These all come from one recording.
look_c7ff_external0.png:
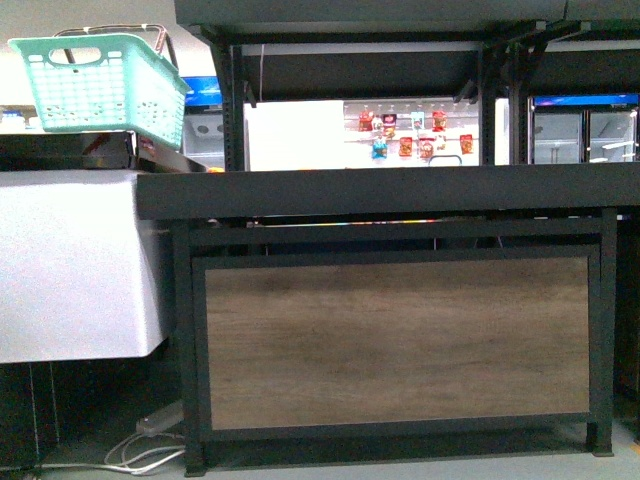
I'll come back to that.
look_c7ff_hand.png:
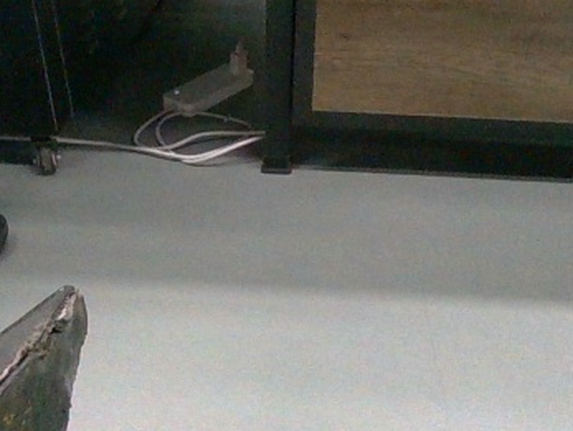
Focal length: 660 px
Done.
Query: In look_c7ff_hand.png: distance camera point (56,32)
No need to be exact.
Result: Approx. 1.06 m
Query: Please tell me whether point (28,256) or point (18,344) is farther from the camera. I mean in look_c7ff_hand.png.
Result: Point (28,256)
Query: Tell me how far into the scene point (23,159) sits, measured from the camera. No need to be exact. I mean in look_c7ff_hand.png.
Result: Approx. 1.07 m
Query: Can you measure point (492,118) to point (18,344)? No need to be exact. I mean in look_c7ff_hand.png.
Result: Approx. 1.00 m
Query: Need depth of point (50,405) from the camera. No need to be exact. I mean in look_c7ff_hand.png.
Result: Approx. 0.09 m
